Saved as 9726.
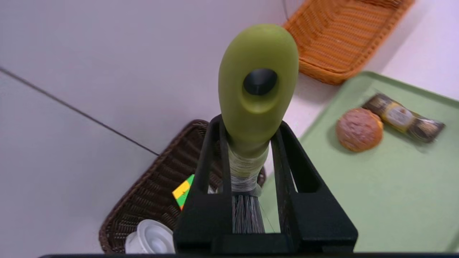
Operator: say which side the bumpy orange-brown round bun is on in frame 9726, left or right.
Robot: right
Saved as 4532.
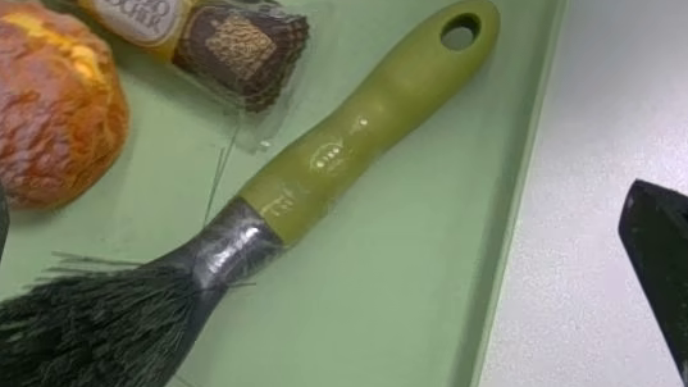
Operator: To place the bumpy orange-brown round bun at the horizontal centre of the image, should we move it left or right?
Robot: right
